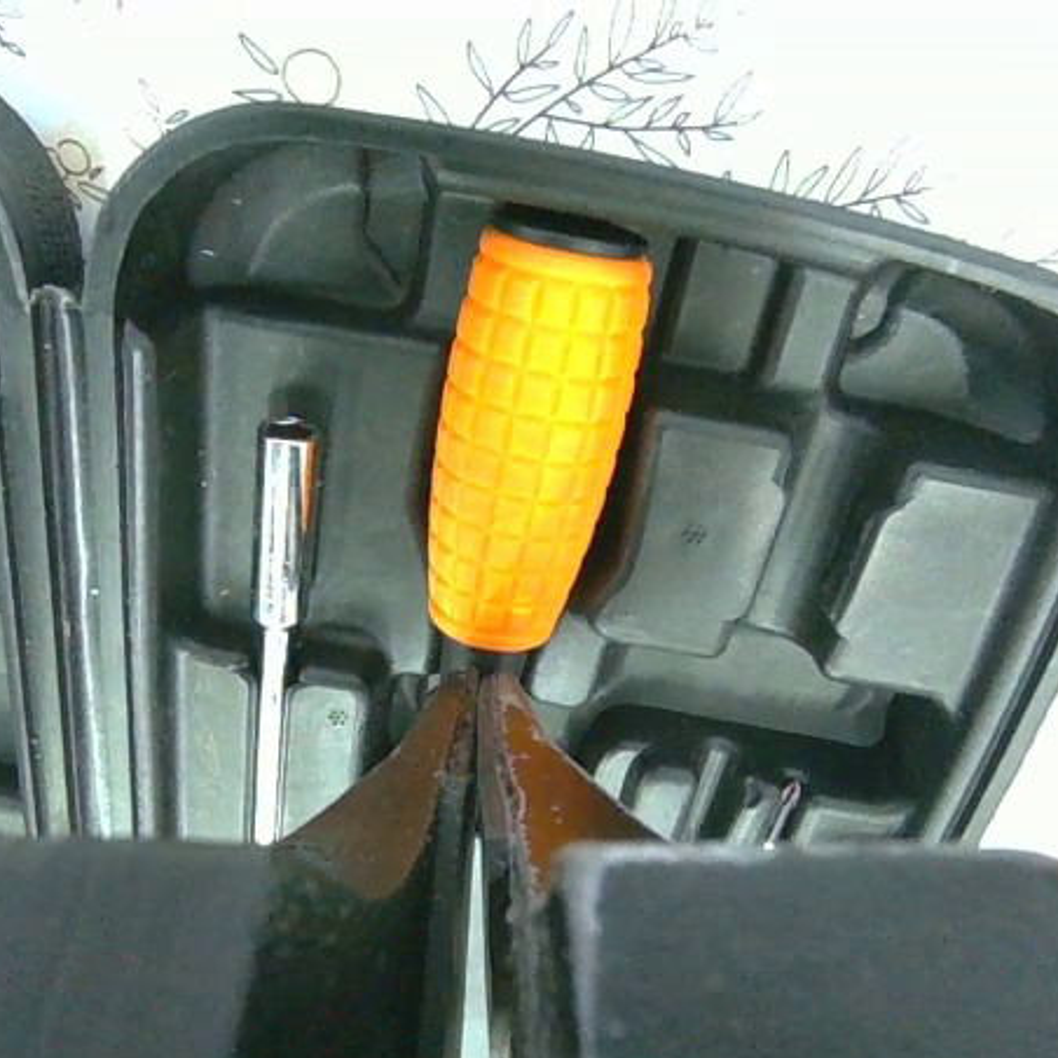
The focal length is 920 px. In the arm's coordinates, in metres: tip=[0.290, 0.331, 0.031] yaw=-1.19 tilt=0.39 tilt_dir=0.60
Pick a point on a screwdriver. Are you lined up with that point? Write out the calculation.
Screwdriver: at (546, 356)
Where the gripper would land: (479, 685)
Error right in the image ≈ 0.010 m
Error up in the image ≈ 0.056 m
Image right, in the arm's axes = (cos(yaw), sin(yaw)) = (cos(-1.19), sin(-1.19)) = (0.372, -0.928)
Image up, in the arm's axes = (-sin(yaw), cos(yaw)) = (0.928, 0.372)
Move = error right · image right + error up · image up = 0.010 · (0.372, -0.928) + 0.056 · (0.928, 0.372) = (0.056, 0.012) m
Target = tip + move = (0.290, 0.331) + (0.056, 0.012) = (0.346, 0.343) m
Length of the move = √(0.056² + 0.012²) = 0.057 m
Lined up (within 0.02 m)? 0.057 ≥ 0.02, so no
